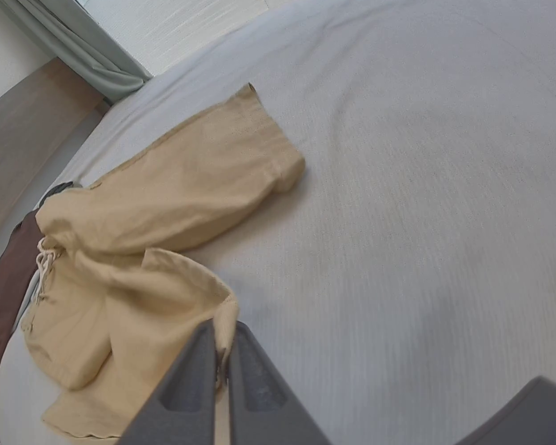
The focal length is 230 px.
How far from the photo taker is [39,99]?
0.626 meters

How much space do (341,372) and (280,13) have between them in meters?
0.901

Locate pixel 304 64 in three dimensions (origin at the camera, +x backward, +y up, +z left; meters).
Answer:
(-0.293, 0.223, -0.048)

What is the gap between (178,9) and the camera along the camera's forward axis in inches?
29.85

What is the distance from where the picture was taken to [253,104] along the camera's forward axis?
0.274 m

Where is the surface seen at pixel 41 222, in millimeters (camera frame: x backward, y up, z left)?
(-198, -8, 300)

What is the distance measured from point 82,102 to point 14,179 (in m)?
0.598

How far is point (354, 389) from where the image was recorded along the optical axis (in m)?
0.098

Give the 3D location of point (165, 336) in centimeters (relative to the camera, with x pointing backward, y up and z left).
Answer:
(-12.1, -7.0, 6.4)

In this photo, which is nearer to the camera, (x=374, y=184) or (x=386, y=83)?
(x=374, y=184)

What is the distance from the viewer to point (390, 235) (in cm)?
13.1

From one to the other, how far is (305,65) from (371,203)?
0.819 ft

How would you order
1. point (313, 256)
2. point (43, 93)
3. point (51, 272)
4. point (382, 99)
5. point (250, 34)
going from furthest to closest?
1. point (43, 93)
2. point (250, 34)
3. point (51, 272)
4. point (382, 99)
5. point (313, 256)

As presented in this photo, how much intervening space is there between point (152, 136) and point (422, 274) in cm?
45.8

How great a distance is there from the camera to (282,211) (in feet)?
0.556

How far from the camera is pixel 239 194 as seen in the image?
17.8cm

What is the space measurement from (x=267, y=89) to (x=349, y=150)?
182 millimetres

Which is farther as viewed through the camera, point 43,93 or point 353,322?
point 43,93

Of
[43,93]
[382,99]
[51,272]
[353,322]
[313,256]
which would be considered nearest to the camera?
[353,322]

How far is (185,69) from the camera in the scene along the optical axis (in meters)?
0.666

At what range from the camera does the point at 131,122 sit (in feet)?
1.709

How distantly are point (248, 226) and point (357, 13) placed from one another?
1.513 ft

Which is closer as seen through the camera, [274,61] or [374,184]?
[374,184]
